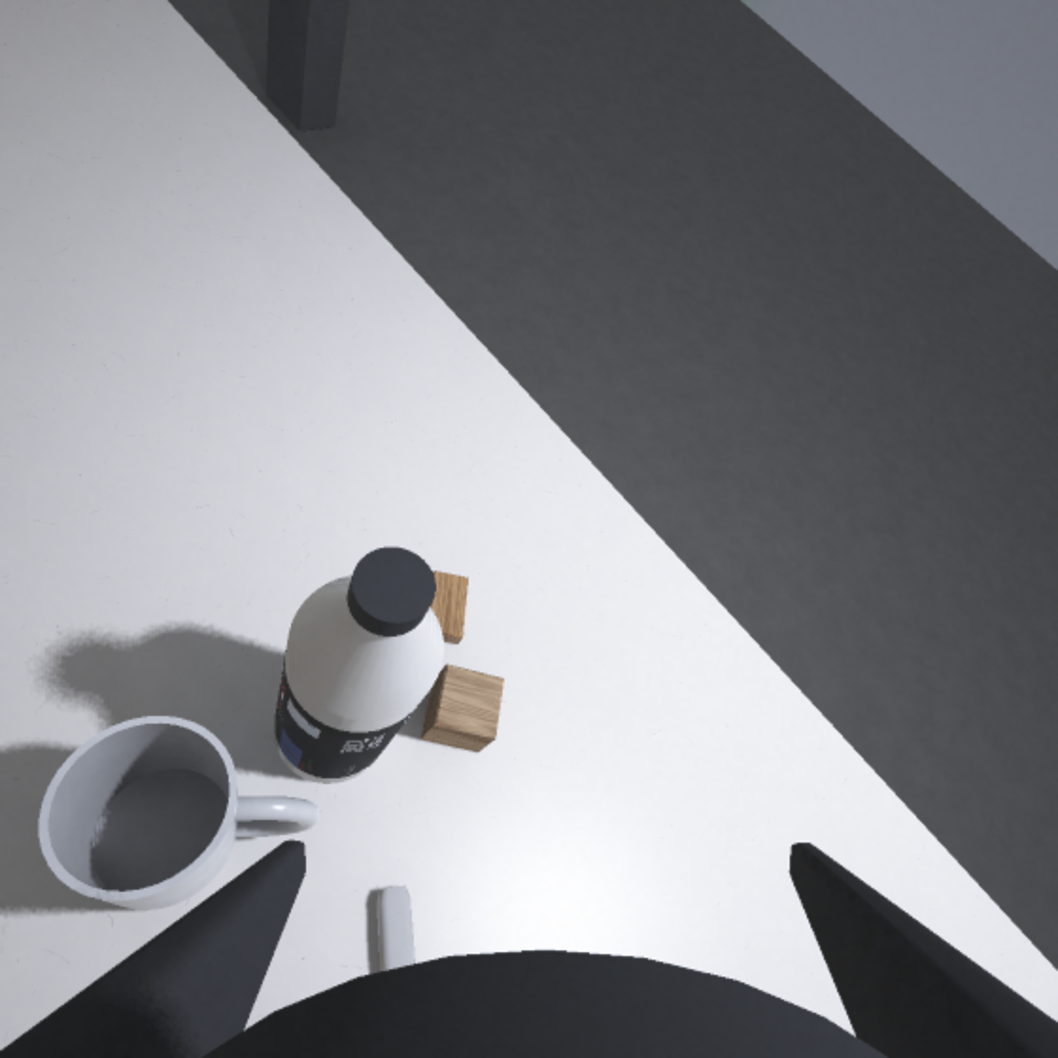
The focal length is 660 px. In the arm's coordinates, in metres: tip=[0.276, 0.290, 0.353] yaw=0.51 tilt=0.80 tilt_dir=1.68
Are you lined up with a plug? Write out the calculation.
Plug: pixel (395, 928)
Going straight down, the gripper lands at: (346, 911)
Gap right in the image ~ 0.025 m
Gap up in the image ~ -0.007 m
Image right, in the arm's axes = (cos(yaw), sin(yaw)) = (cos(0.51), sin(0.51)) = (0.873, 0.488)
Image up, in the arm's axes = (-sin(yaw), cos(yaw)) = (-0.488, 0.873)
Move = gap right * image right + gap up * image up = 0.025 * (0.873, 0.488) + (-0.007) * (-0.488, 0.873) = (0.025, 0.006) m
New position = tip + move = (0.276, 0.290) + (0.025, 0.006) = (0.301, 0.296) m
Length of the move = sqrt(0.025**2 + 0.006**2) = 0.026 m
Lined up (within 0.02 m)? 0.026 >= 0.02, so no
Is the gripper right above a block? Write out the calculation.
Block: pixel (450, 605)
Going straight down, the gripper lands at: (346, 911)
Gap right in the image ~ 0.040 m
Gap up in the image ~ 0.177 m
Image right, in the arm's axes = (cos(yaw), sin(yaw)) = (cos(0.51), sin(0.51)) = (0.873, 0.488)
Image up, in the arm's axes = (-sin(yaw), cos(yaw)) = (-0.488, 0.873)
Move = gap right * image right + gap up * image up = 0.040 * (0.873, 0.488) + 0.177 * (-0.488, 0.873) = (-0.051, 0.174) m
New position = tip + move = (0.276, 0.290) + (-0.051, 0.174) = (0.225, 0.464) m
Length of the move = sqrt((-0.051)**2 + 0.174**2) = 0.181 m
Lined up (within 0.02 m)? 0.181 >= 0.02, so no
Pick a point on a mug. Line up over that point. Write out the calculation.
Mug: pixel (153, 813)
Going straight down, the gripper lands at: (346, 911)
Gap right in the image ~ -0.102 m
Gap up in the image ~ 0.041 m
Image right, in the arm's axes = (cos(yaw), sin(yaw)) = (cos(0.51), sin(0.51)) = (0.873, 0.488)
Image up, in the arm's axes = (-sin(yaw), cos(yaw)) = (-0.488, 0.873)
Move = gap right * image right + gap up * image up = -0.102 * (0.873, 0.488) + 0.041 * (-0.488, 0.873) = (-0.109, -0.014) m
New position = tip + move = (0.276, 0.290) + (-0.109, -0.014) = (0.167, 0.276) m
Length of the move = sqrt((-0.109)**2 + (-0.014)**2) = 0.110 m
Lined up to begin with (within 0.02 m)? 0.110 >= 0.02, so no
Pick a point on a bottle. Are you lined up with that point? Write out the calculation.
Bottle: pixel (358, 665)
Going straight down, the gripper lands at: (346, 911)
Gap right in the image ~ -0.026 m
Gap up in the image ~ 0.076 m
Image right, in the arm's axes = (cos(yaw), sin(yaw)) = (cos(0.51), sin(0.51)) = (0.873, 0.488)
Image up, in the arm's axes = (-sin(yaw), cos(yaw)) = (-0.488, 0.873)
Move = gap right * image right + gap up * image up = -0.026 * (0.873, 0.488) + 0.076 * (-0.488, 0.873) = (-0.060, 0.054) m
New position = tip + move = (0.276, 0.290) + (-0.060, 0.054) = (0.216, 0.344) m
Length of the move = sqrt((-0.060)**2 + 0.054**2) = 0.081 m
Lined up (within 0.02 m)? 0.081 >= 0.02, so no
